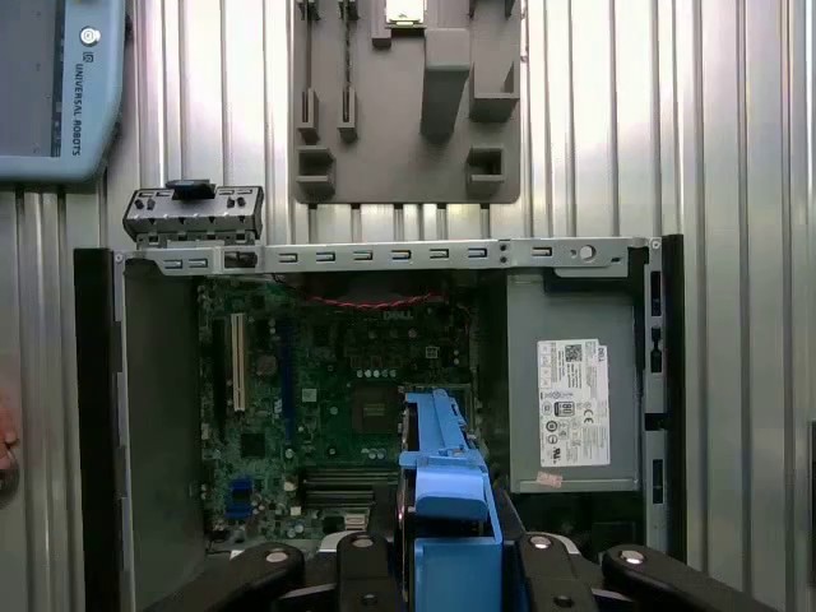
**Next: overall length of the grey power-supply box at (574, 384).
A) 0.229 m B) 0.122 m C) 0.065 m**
B) 0.122 m

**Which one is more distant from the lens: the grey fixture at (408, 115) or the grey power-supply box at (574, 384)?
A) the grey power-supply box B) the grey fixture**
B) the grey fixture

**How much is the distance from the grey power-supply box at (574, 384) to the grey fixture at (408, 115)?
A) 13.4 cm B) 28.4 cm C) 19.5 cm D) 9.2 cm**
B) 28.4 cm

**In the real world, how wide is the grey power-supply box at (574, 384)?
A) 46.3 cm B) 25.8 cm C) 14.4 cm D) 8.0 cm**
D) 8.0 cm

